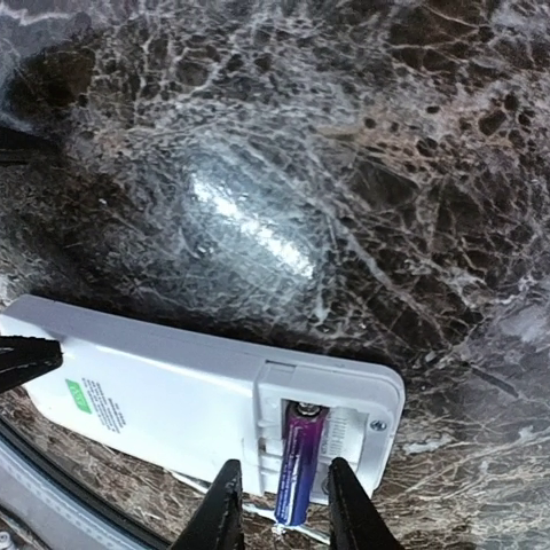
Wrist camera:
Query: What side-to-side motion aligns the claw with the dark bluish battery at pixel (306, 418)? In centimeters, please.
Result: 0.5 cm right.
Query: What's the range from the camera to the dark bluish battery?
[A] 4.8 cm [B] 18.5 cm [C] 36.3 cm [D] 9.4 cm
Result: D
